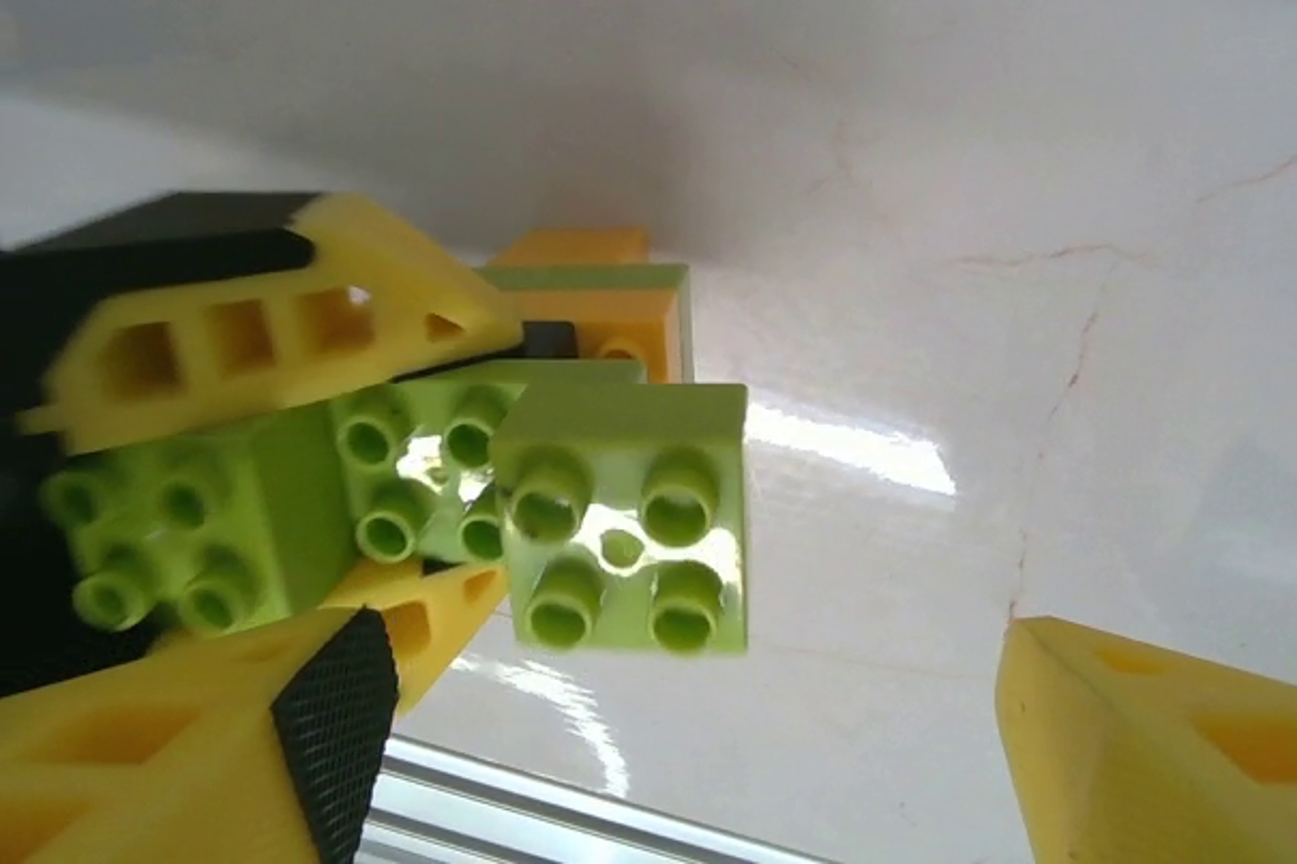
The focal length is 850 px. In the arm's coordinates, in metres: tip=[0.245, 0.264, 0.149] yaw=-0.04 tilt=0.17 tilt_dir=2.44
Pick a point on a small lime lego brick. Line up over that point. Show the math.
Small lime lego brick: pixel (620, 479)
Going straight down, the gripper lands at: (702, 597)
Gap right in the picture ≈ -0.010 m
Gap up in the picture ≈ 0.015 m
Picture right, in the arm's axes = (cos(yaw), sin(yaw)) = (cos(-0.04), sin(-0.04)) = (0.999, -0.040)
Picture up, in the arm's axes = (-sin(yaw), cos(yaw)) = (0.040, 0.999)
Move = gap right · picture right + gap up · picture up = -0.010 · (0.999, -0.040) + 0.015 · (0.040, 0.999) = (-0.009, 0.015) m
Target = tip + move = (0.245, 0.264) + (-0.009, 0.015) = (0.236, 0.279) m
Length of the move = √((-0.009)² + 0.015²) = 0.017 m
Lined up before moving (within 0.02 m)? 0.017 < 0.02, so yes
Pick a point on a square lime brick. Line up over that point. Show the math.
Square lime brick: pixel (410, 436)
Going straight down, the gripper lands at: (702, 597)
Gap right in the picture ≈ -0.047 m
Gap up in the picture ≈ 0.008 m
Picture right, in the arm's axes = (cos(yaw), sin(yaw)) = (cos(-0.04), sin(-0.04)) = (0.999, -0.040)
Picture up, in the arm's axes = (-sin(yaw), cos(yaw)) = (0.040, 0.999)
Move = gap right · picture right + gap up · picture up = -0.047 · (0.999, -0.040) + 0.008 · (0.040, 0.999) = (-0.047, 0.010) m
Target = tip + move = (0.245, 0.264) + (-0.047, 0.010) = (0.198, 0.274) m
Length of the move = √((-0.047)² + 0.010²) = 0.048 m
Lined up before moving (within 0.02 m)? 0.048 ≥ 0.02, so no
